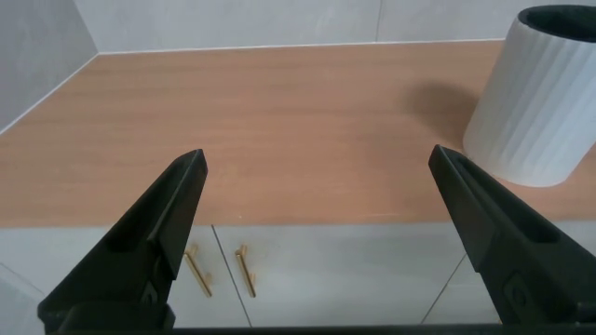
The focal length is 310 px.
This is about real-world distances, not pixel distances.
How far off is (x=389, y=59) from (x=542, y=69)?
1.481ft

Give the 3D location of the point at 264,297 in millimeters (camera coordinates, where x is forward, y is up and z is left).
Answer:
(585, -248, 67)

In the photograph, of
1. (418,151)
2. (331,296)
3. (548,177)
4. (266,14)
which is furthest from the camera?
(266,14)

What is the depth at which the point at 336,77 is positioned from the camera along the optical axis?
0.671 m

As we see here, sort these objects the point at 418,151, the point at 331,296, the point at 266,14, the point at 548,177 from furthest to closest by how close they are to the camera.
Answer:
the point at 266,14 > the point at 331,296 > the point at 418,151 > the point at 548,177

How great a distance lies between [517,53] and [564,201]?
212 millimetres

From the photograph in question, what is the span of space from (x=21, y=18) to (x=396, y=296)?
37.91 inches

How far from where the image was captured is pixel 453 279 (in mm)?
534

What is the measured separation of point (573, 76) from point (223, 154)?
0.450 meters

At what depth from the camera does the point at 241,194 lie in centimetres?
42.4

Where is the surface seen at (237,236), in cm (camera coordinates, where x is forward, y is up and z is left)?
(40.9, -9.0, 8.3)

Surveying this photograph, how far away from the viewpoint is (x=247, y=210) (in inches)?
15.85

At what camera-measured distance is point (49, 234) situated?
409mm

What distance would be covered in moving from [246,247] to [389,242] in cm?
20.6

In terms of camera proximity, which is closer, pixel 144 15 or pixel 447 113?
pixel 447 113

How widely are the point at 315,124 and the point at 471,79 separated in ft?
1.248

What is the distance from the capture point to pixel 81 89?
0.680 metres

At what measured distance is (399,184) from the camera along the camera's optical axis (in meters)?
0.426

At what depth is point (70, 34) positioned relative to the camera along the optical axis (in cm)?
74.0

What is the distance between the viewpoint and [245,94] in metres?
0.630

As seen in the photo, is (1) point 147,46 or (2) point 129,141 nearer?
(2) point 129,141

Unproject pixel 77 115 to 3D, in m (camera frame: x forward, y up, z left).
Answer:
(0.601, 0.111, 0.447)

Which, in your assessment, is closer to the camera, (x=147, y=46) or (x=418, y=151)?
(x=418, y=151)
